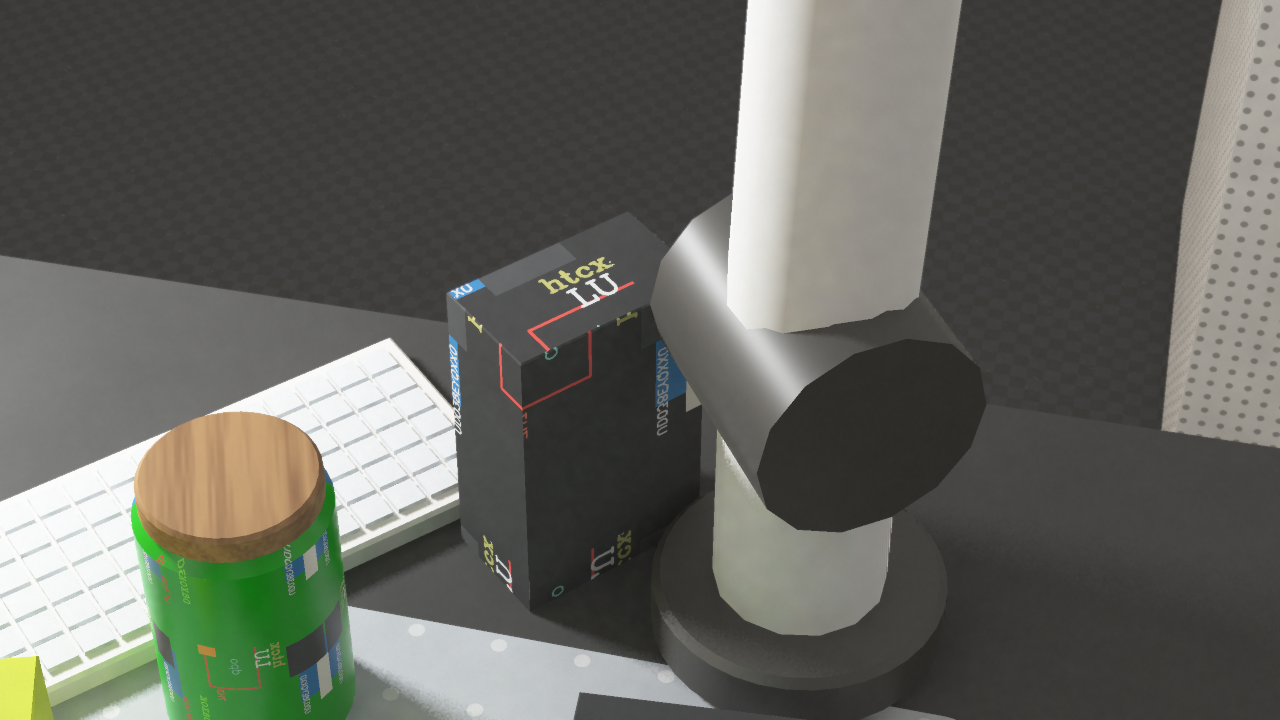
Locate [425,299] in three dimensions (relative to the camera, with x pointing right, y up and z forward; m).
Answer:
(-0.240, 0.068, 2.801)

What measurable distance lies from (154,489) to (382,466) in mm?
217

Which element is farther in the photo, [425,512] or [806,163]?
[425,512]

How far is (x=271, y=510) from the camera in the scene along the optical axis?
42.25 inches

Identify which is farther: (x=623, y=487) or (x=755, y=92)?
(x=623, y=487)

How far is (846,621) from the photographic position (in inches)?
46.36

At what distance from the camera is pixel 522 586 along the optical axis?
48.32 inches

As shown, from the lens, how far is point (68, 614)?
3.966 feet

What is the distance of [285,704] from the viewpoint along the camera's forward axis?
1132mm

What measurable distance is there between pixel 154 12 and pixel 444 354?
1.963m

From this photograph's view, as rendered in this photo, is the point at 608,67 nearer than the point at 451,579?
No

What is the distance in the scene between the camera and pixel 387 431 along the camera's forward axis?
4.277 ft

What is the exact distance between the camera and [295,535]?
42.39 inches

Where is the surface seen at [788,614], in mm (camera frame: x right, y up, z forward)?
(69, -118, 1167)

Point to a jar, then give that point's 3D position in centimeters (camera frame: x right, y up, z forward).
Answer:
(243, 572), at (-16.9, -9.1, 107.1)

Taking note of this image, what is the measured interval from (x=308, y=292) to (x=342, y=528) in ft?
5.189

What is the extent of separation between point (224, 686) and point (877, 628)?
30.4cm

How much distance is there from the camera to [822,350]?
104.0 centimetres
